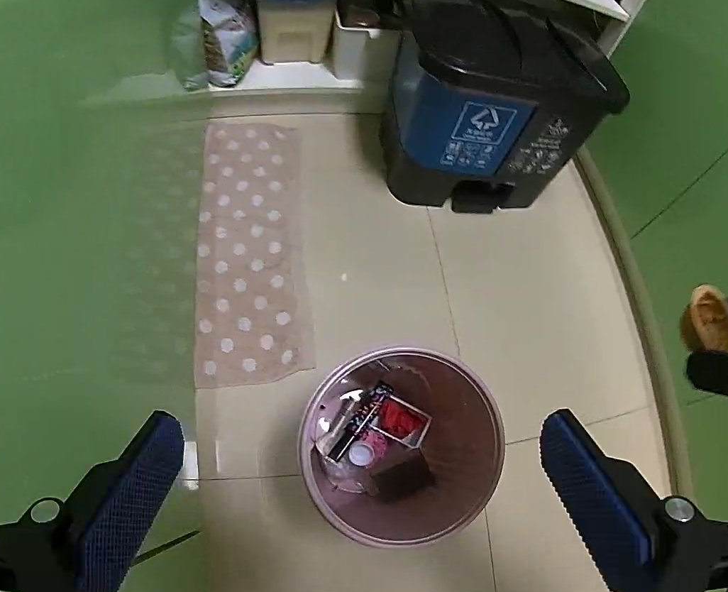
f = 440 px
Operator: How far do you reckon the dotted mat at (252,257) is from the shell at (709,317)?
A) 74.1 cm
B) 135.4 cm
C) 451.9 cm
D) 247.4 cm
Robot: A
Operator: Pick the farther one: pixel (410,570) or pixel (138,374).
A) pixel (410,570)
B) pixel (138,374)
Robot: A
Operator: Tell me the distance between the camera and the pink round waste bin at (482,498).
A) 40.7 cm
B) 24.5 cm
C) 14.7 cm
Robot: A
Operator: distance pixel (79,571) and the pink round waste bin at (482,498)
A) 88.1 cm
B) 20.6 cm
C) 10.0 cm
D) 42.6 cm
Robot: D
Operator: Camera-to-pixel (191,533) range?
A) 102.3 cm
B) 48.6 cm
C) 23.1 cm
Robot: B
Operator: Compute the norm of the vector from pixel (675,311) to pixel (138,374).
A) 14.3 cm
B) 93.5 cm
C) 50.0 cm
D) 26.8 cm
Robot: B
